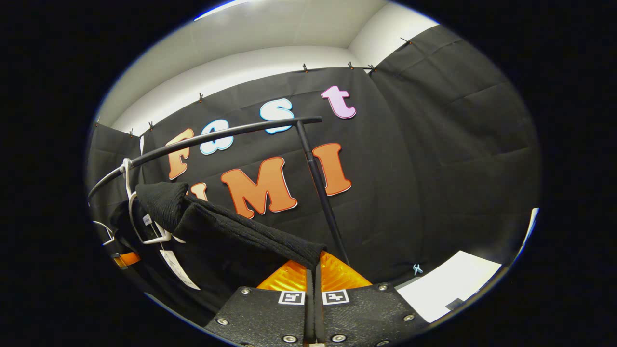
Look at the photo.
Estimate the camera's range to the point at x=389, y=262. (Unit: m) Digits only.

0.888

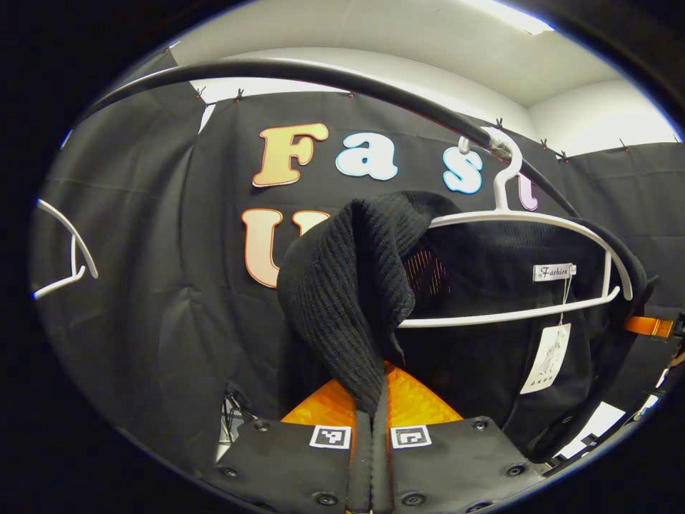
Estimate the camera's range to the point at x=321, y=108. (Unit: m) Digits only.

0.848

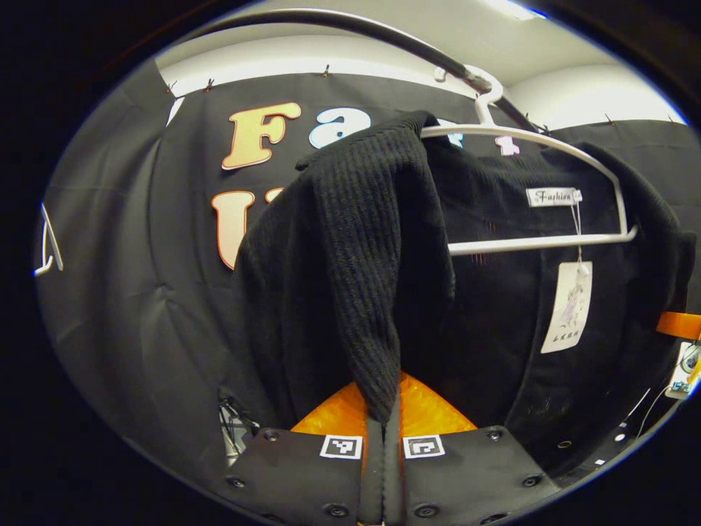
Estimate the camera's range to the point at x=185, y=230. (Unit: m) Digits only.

0.734

